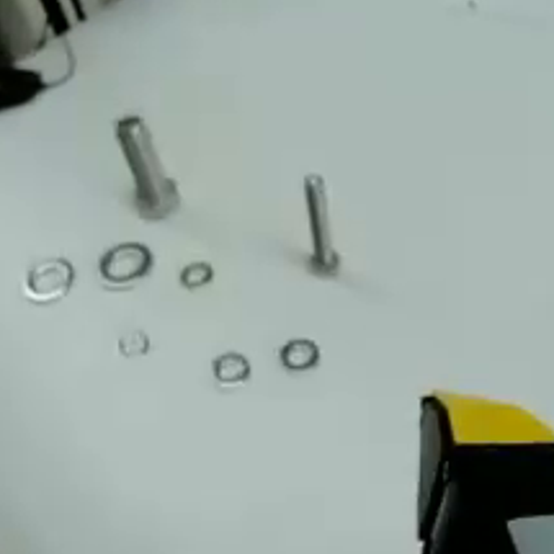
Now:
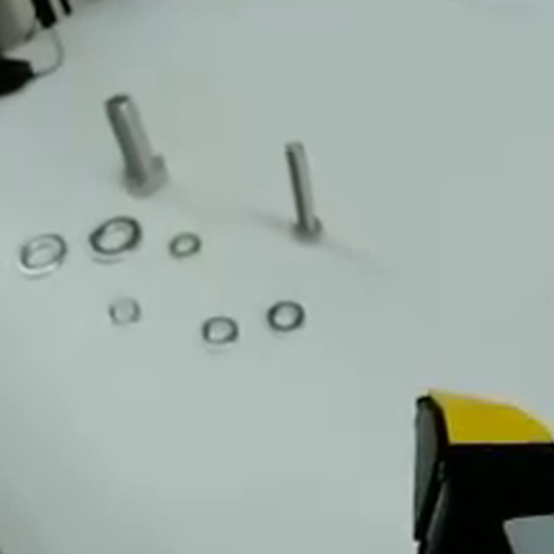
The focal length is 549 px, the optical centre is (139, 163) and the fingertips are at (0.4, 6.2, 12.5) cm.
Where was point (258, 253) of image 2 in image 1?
[272, 286]
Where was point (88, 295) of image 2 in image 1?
[97, 323]
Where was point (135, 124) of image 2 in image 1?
[146, 147]
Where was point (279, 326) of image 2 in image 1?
[293, 364]
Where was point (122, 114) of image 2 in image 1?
[133, 137]
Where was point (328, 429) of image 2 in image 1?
[339, 470]
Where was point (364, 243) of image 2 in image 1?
[381, 276]
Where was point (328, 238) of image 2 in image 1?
[345, 271]
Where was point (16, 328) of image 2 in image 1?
[22, 353]
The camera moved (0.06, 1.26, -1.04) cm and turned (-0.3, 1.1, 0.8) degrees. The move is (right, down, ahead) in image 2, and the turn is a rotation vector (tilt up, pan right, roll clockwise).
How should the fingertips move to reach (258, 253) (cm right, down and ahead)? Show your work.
Match in image 1: (272, 286)
Lens distortion: small
With the camera's turn undone = (272, 286) rotated by (0.3, -1.1, -0.8) degrees = (262, 281)
Shift in y = 281 - 253 = 28 px
Pixels from centre = 281 - 163 = 118 px
Depth = (focal length * move down - pixels from centre * move ahead) / shift = (549 * 1.26 - 118 * (-1.04)) / 28 = (691.74 - (-122.72)) / 28 = 814.46 / 28 = 29.1 cm
Right of the camera: about 6.5 cm
Down from the camera: about 4.9 cm
Offset = (right, down, depth) - fingertips = (6.5, 4.9, 29.1) - (0.4, 6.2, 12.5) = (6.1, -1.3, 16.6) cm
Between the fingers? no
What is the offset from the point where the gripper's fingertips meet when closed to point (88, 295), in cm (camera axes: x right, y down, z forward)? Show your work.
Match in image 1: (97, 323)
Lens distortion: too large to triangulate
Depth by eye: about 31.6 cm
Right of the camera: about -3.0 cm
Down from the camera: about 7.8 cm
Offset = (right, down, depth) - fingertips = (-3.0, 7.8, 31.6) - (0.4, 6.2, 12.5) = (-3.4, 1.6, 19.1) cm
Between the fingers? no
